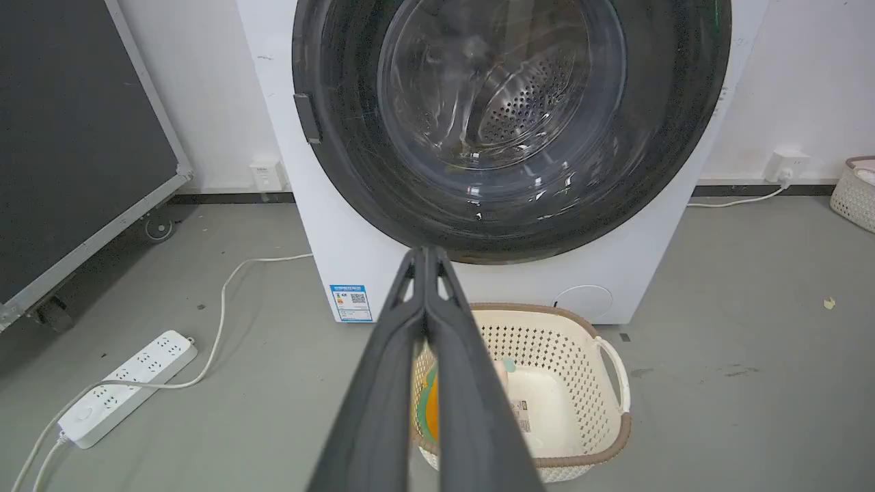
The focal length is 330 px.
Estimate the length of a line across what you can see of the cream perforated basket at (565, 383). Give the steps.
Real span ≈ 23.6 cm
Opposite edges: (533, 305), (598, 462)
Span in the image = √((598 - 533)² + (462 - 305)²) = 170 px
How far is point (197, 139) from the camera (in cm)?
108.4
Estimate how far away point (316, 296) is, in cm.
82.4
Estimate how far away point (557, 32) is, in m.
0.398
